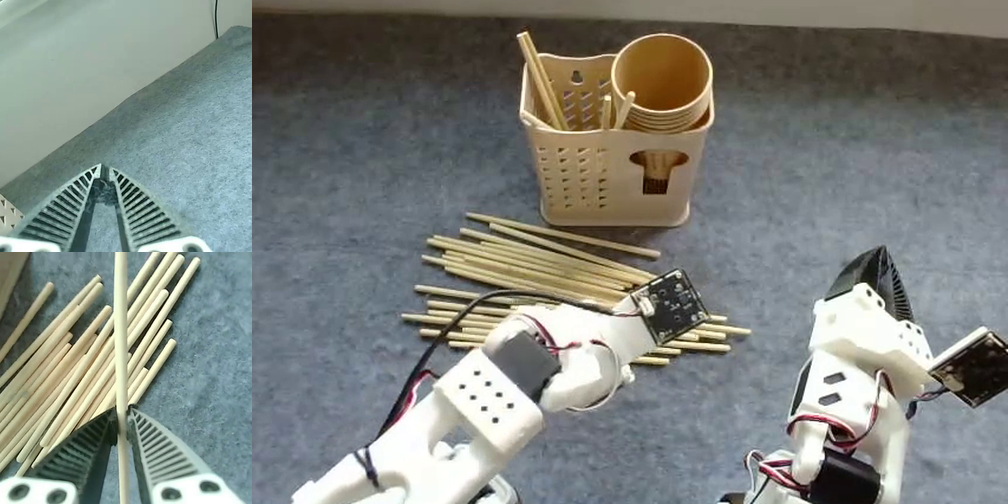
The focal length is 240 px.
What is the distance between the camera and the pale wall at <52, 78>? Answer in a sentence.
The camera is 44.6 cm from the pale wall at <52, 78>.

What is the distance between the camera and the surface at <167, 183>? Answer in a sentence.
The camera is 30.1 cm from the surface at <167, 183>.

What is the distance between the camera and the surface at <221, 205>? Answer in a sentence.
The camera is 24.7 cm from the surface at <221, 205>.

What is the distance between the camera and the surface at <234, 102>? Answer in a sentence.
The camera is 36.5 cm from the surface at <234, 102>.

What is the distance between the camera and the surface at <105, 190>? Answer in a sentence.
The camera is 11.4 cm from the surface at <105, 190>.

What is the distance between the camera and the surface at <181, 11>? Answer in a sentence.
The camera is 50.0 cm from the surface at <181, 11>.

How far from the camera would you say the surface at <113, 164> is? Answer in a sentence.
The camera is 37.8 cm from the surface at <113, 164>.

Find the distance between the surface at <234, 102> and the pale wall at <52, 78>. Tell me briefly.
About 31.9 cm, straight-line.

